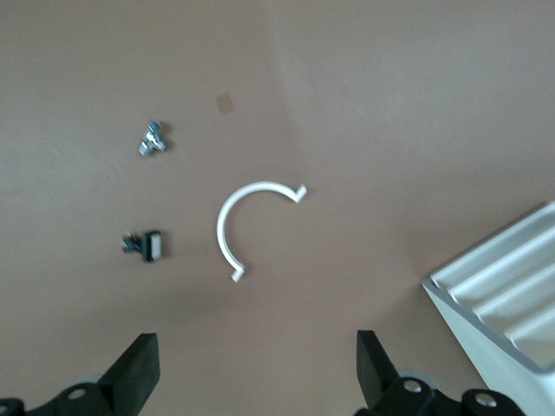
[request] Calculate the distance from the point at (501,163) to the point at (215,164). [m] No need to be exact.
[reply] Estimated: 0.49 m.
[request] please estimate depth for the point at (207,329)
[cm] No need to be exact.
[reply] Close to 61 cm.
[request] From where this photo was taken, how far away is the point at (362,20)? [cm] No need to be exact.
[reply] Estimated at 54 cm.
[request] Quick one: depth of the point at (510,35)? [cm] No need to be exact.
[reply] Somewhere near 54 cm.
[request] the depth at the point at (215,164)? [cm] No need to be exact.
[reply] Its depth is about 57 cm.
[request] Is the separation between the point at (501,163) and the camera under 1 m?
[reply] Yes
